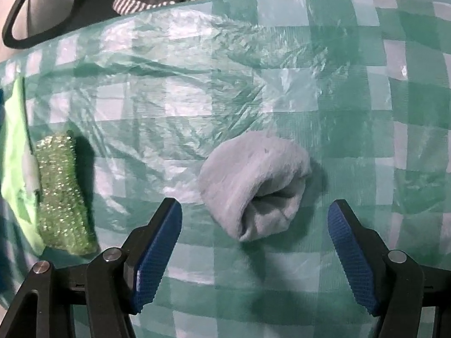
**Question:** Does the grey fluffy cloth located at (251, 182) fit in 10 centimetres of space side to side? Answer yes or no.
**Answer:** yes

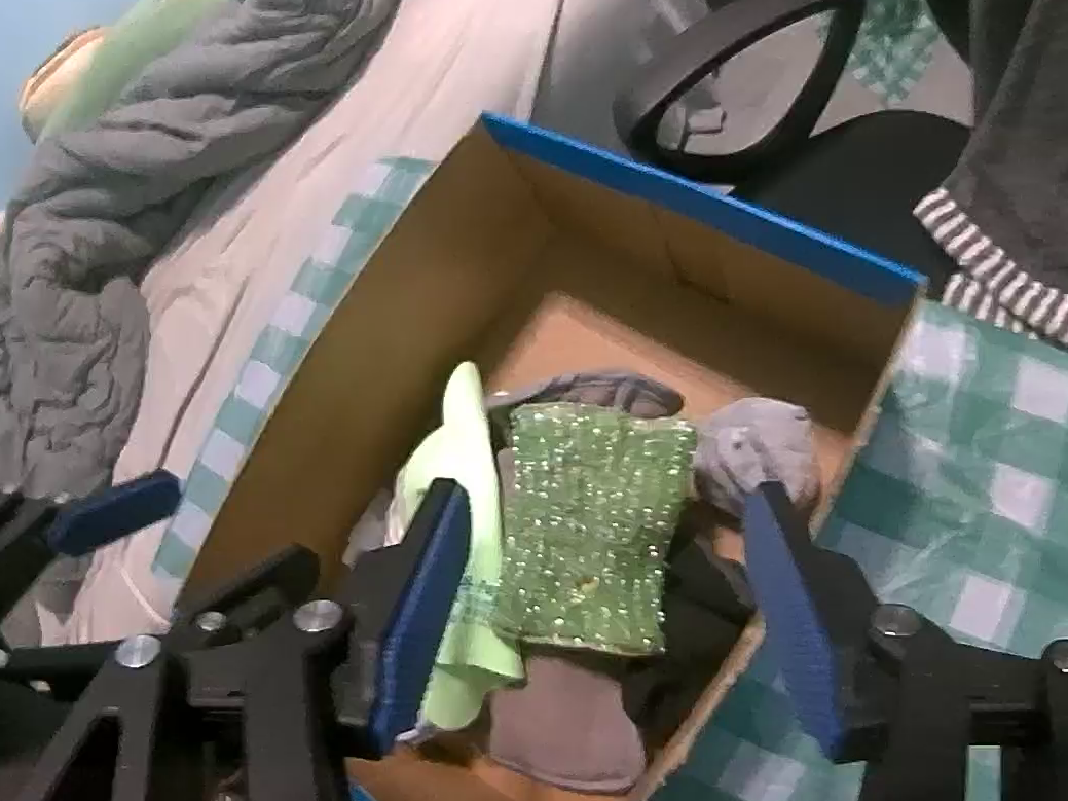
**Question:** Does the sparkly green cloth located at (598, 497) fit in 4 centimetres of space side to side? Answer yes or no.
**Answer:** no

